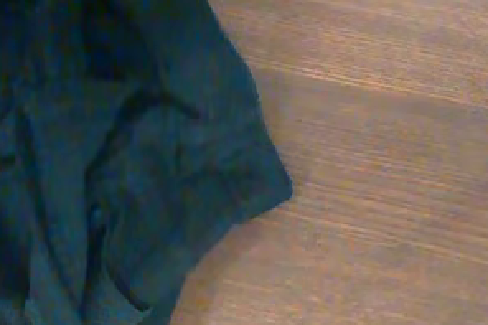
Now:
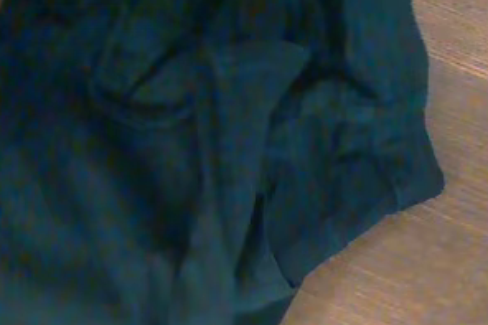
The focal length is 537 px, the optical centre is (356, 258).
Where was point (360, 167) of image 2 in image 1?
[204, 184]
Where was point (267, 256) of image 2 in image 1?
[108, 286]
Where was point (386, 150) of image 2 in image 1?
[230, 164]
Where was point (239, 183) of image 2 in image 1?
[65, 220]
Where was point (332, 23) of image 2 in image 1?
[142, 53]
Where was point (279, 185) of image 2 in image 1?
[121, 215]
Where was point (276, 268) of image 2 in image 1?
[119, 296]
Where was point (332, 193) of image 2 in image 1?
[177, 214]
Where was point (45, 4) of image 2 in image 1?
out of view
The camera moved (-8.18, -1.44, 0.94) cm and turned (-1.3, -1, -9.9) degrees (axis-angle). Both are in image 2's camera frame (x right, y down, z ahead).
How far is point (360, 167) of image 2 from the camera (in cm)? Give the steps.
In image 1: (204, 184)
Lens distortion: small
Without the rotation = (204, 184) rotated by (1.3, 1, 9.9) degrees = (229, 148)
Disparity in x = 229 − 360 = -131 px
Pixels from centre = 229 − 356 = -127 px
Depth = (focal length × move right − pixels from centre × move ahead) / disparity = (537 × (-8.18) − (-127) × 0.94) / (-131) = (-4392.66 − (-119.38)) / (-131) = -4273.28 / (-131) = 32.6 cm
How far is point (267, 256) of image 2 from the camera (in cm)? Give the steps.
In image 1: (108, 286)
Lens distortion: small
Without the rotation = (108, 286) rotated by (1.3, 1, 9.9) degrees = (119, 232)
Disparity in x = 119 − 267 = -148 px
Pixels from centre = 119 − 356 = -237 px
Depth = (focal length × move right − pixels from centre × move ahead) / disparity = (537 × (-8.18) − (-237) × 0.94) / (-148) = (-4392.66 − (-222.78)) / (-148) = -4169.88 / (-148) = 28.2 cm
